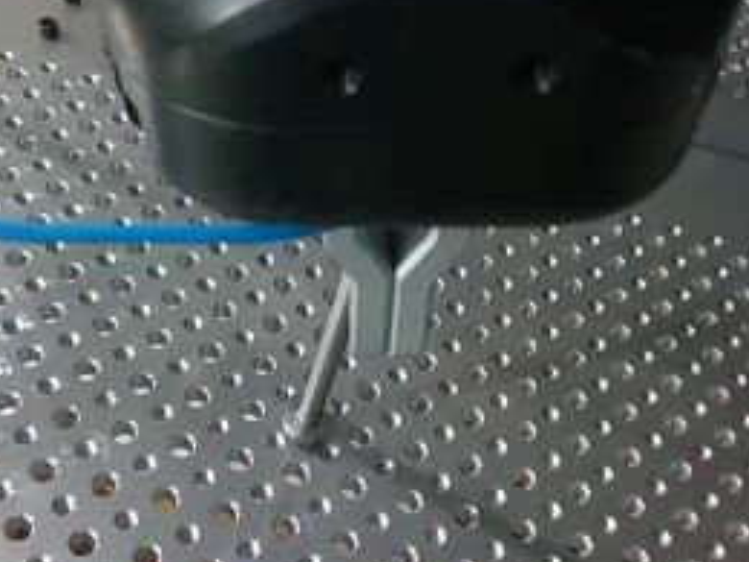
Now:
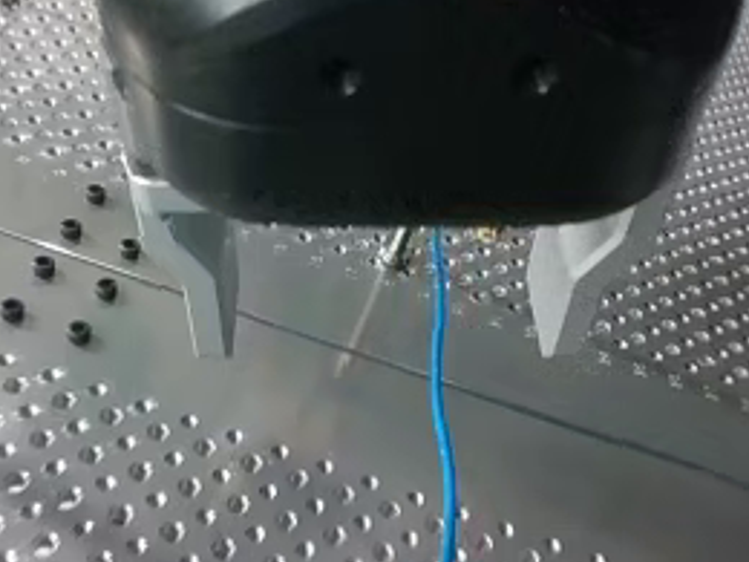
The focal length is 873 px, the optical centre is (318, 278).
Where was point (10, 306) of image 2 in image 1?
[45, 24]
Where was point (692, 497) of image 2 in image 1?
[682, 162]
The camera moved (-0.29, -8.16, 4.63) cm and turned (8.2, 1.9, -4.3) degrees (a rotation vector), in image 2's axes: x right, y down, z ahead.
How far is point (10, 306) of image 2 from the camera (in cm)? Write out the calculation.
In image 1: (45, 24)
Lens distortion: small
Without the rotation = (45, 24) rotated by (-8.2, -1.9, 4.3) degrees = (37, 133)
Parallax in y = 133 - 306 = -173 px
Pixels from centre = 133 - 278 = -145 px
Depth = (focal length · move down - pixels from centre · move ahead) / parallax = (873 · (-8.16) - (-145) · 4.63) / (-173) = (-7123.68 - (-671.35)) / (-173) = -6452.33 / (-173) = 37.3 cm
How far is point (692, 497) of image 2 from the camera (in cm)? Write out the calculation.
In image 1: (682, 162)
Lens distortion: small
Without the rotation = (682, 162) rotated by (-8.2, -1.9, 4.3) degrees = (649, 314)
Parallax in y = 314 - 497 = -183 px
Pixels from centre = 314 - 278 = 36 px
Depth = (focal length · move down - pixels from centre · move ahead) / parallax = (873 · (-8.16) - 36 · 4.63) / (-183) = (-7123.68 - 166.68) / (-183) = -7290.36 / (-183) = 39.8 cm
